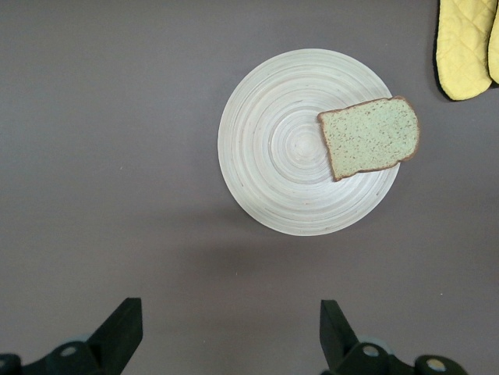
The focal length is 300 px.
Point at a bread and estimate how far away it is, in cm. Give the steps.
Position in the image: (370, 137)
Opposite edges: (327, 147), (418, 124)
Size in the image = √((418 - 327)² + (147 - 124)²) = 94 px
Physical size ≈ 14.0 cm
Distance from the camera = focal length · physical size / size in the image = 300 · 14.0 / 94 = 44.7 cm
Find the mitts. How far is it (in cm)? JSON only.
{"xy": [468, 43], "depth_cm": 48.5}
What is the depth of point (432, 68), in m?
0.507
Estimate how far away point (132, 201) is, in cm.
53.5
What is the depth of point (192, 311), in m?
0.566
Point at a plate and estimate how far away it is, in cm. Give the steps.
Position in the image: (288, 148)
Opposite edges: (295, 50), (317, 234)
Size in the image = √((317 - 295)² + (234 - 50)²) = 185 px
Physical size ≈ 30.3 cm
Distance from the camera = focal length · physical size / size in the image = 300 · 30.3 / 185 = 49.1 cm
